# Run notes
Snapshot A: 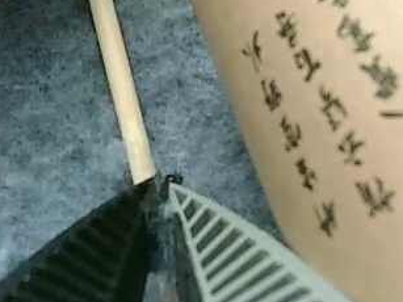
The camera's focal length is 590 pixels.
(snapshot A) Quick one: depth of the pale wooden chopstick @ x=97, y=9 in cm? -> 13.8 cm
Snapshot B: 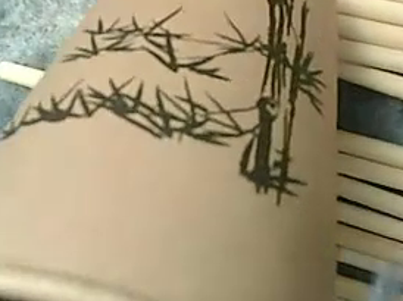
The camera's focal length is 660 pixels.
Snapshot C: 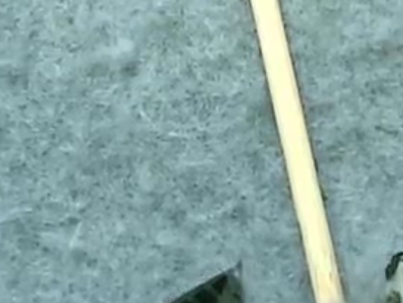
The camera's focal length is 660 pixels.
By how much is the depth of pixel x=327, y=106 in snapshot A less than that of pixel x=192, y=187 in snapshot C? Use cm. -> 5.9 cm
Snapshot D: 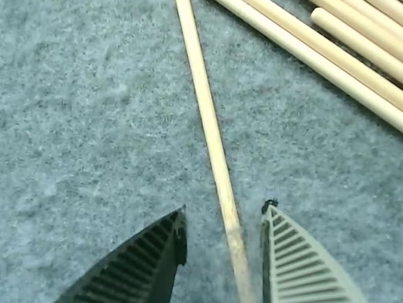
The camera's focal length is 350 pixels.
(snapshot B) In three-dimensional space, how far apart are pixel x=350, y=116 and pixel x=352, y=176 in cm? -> 1.6 cm
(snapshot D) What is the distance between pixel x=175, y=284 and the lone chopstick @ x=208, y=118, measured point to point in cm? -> 6.6 cm
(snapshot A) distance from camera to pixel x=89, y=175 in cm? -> 13.8 cm
